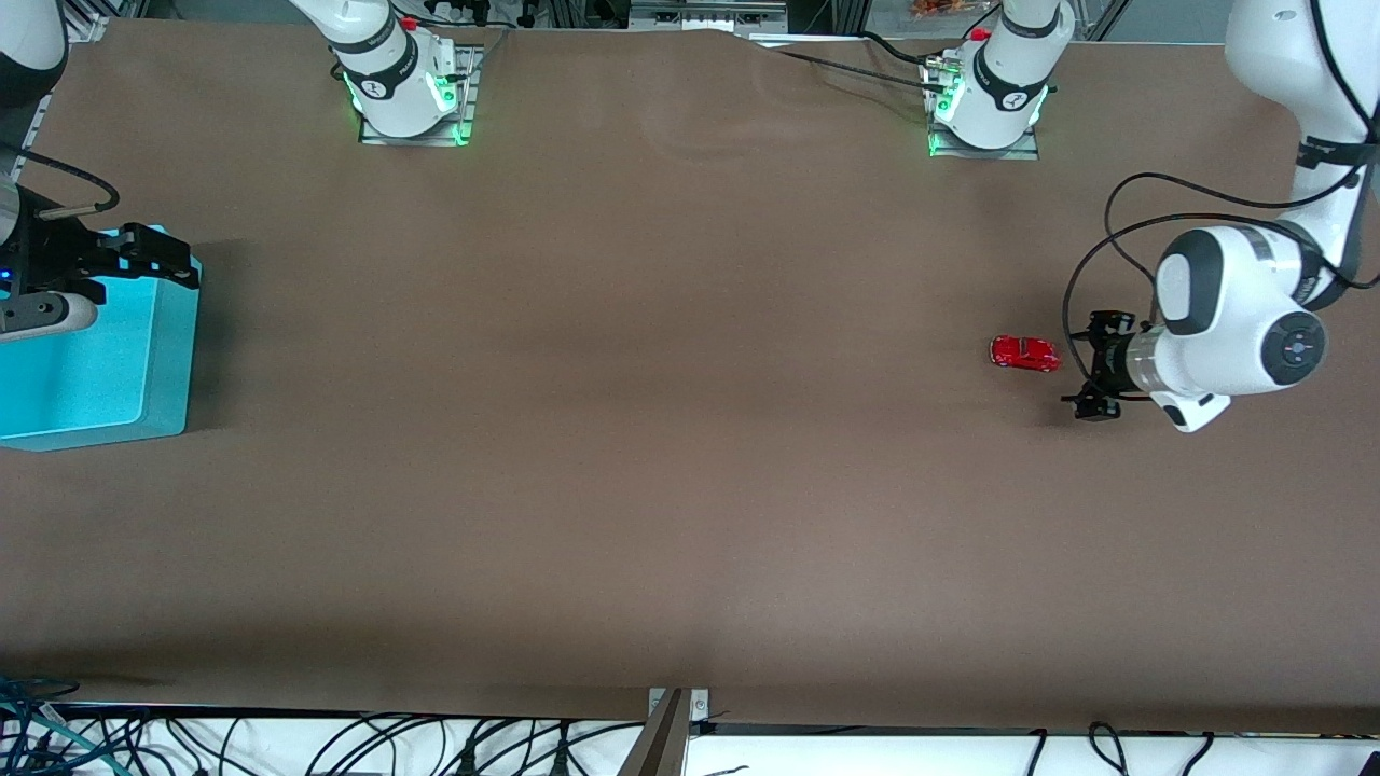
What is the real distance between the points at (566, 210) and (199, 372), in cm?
63.8
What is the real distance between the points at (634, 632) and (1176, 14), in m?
2.683
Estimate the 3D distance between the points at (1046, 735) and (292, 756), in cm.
101.6
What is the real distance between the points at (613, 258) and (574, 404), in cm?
26.3
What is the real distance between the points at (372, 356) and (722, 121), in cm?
71.6
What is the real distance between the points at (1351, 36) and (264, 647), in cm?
138.0
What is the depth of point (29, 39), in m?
0.443
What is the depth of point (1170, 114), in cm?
127.6
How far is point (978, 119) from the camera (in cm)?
120.1
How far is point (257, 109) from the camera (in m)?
1.277
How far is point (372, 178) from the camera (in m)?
1.231
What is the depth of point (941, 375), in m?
1.112
